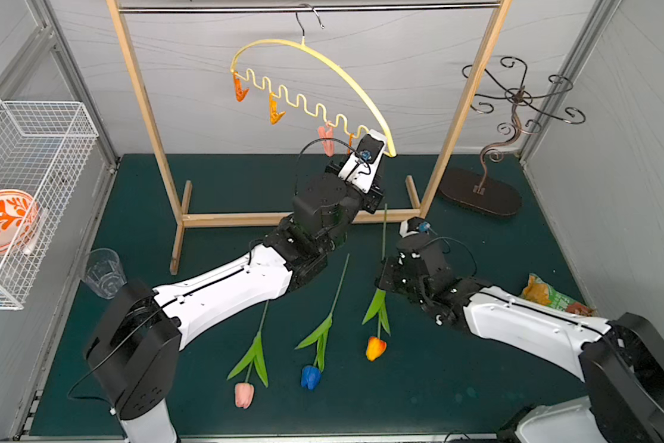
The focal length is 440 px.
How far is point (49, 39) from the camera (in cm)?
95.0
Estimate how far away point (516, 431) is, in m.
0.651
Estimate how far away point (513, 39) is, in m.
1.008
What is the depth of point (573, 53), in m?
1.023
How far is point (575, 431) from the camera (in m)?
0.547
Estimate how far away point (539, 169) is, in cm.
125.2
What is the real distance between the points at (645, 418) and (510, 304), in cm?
18.3
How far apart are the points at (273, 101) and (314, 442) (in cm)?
64.1
